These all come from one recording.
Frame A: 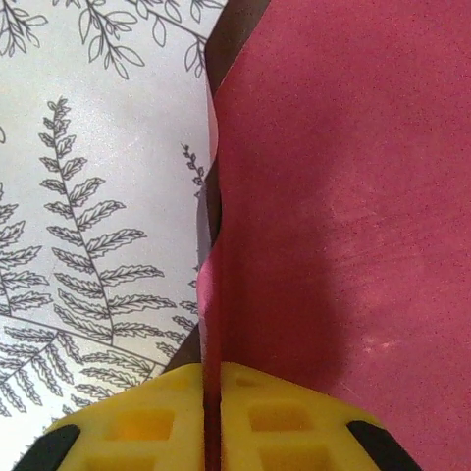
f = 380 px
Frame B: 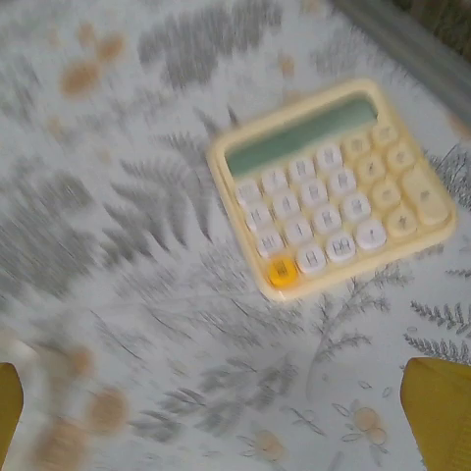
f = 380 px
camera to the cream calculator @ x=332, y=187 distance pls ~23.6 cm
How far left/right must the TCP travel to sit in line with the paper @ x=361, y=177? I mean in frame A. Right: 3.2 cm
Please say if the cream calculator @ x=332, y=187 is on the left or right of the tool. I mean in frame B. Right
